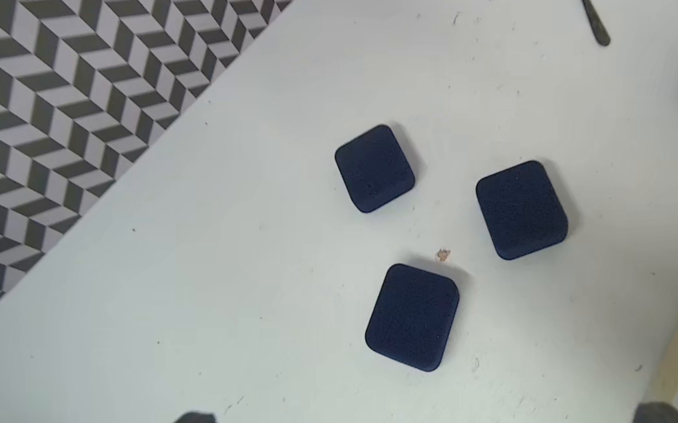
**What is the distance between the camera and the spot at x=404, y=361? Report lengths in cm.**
29.9cm.

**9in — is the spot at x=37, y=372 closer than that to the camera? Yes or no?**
No.

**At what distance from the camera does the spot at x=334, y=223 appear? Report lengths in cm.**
37.4cm.

